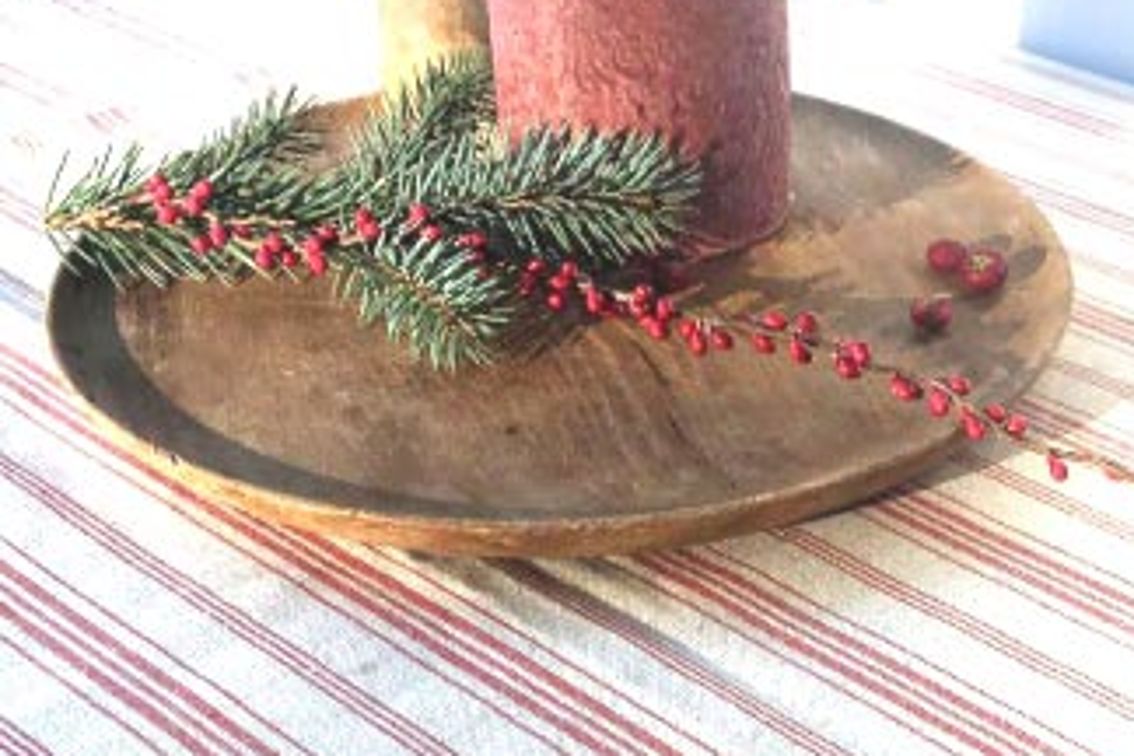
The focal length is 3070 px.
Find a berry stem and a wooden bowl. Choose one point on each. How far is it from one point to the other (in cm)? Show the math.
Berry stem: at (939, 407), depth ≈ 95.4 cm
Wooden bowl: at (589, 386), depth ≈ 95.9 cm
Difference in the image plane ≈ 10.9 cm
Depth difference = 95.9 − 95.4 = 0.5 cm
Distance = √(difference in the image plane² + depth difference²) = √(10.9² + 0.5²) = 10.9 cm
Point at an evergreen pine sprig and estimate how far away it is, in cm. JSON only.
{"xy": [383, 208], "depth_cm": 96.2}
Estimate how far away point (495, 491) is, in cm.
91.0
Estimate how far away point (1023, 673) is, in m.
0.90
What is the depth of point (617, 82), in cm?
98.0
